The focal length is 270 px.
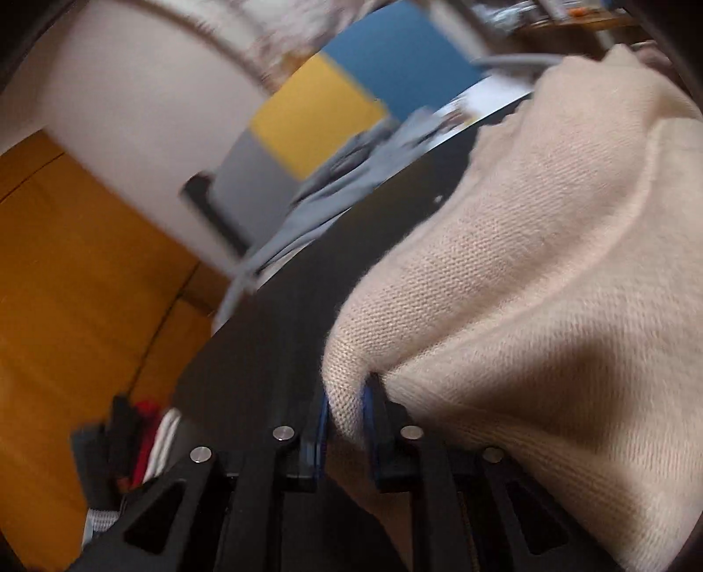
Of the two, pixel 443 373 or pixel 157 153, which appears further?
pixel 157 153

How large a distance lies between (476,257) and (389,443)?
0.065 meters

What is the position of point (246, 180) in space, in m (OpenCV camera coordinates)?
(-0.423, -0.540, 1.012)

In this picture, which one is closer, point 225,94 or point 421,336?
point 421,336

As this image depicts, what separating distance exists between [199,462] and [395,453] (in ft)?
0.190

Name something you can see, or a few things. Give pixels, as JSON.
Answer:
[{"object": "cream knit garment", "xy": [549, 273]}, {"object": "black padded table", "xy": [281, 334]}]

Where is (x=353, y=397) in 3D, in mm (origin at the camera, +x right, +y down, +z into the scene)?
(3, 35, 100)

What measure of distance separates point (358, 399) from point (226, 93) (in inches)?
54.74

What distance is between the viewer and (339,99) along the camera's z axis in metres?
0.713

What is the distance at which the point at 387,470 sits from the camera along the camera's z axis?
0.064 meters

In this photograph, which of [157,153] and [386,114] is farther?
[157,153]

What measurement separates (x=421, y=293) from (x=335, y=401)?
0.052 meters

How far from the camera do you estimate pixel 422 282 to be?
9.1 cm

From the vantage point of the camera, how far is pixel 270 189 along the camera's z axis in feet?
3.328

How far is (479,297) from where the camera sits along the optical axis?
8.4cm

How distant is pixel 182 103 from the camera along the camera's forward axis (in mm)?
883

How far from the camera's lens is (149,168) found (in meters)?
1.173

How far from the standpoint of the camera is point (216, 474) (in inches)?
2.38
